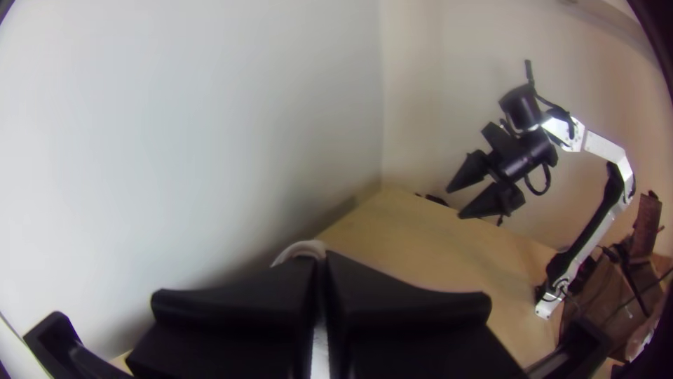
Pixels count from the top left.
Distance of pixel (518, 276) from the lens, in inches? About 18.5 inches.
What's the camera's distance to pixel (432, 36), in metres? The depth is 1.293 metres.
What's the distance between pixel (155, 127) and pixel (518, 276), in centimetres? My estimate is 101.6 centimetres.
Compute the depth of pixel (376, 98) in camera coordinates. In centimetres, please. It's about 103.5 centimetres away.
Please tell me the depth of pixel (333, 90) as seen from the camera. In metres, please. That's 0.837 metres.
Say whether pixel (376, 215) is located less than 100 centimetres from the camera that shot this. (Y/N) Y
